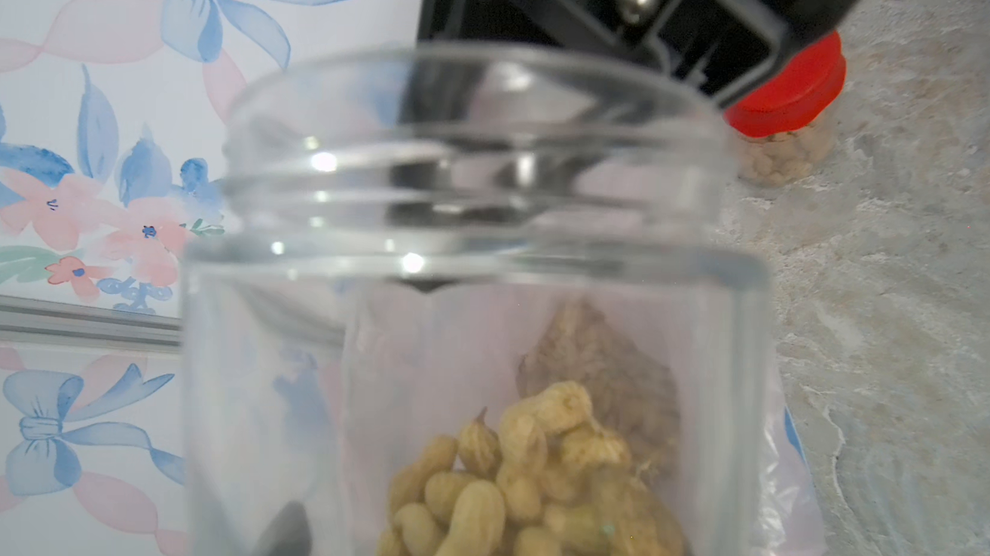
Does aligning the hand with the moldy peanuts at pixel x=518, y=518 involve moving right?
yes

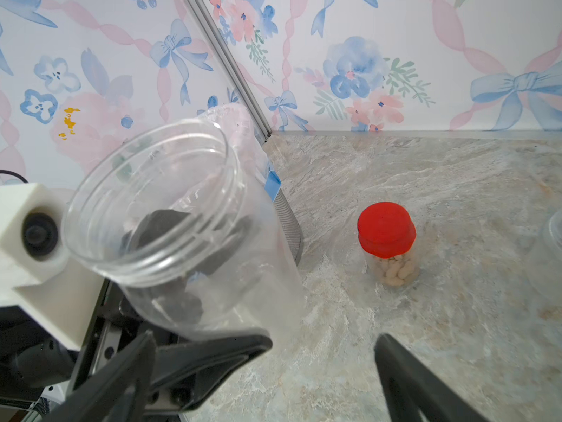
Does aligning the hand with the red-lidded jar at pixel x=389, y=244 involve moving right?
yes

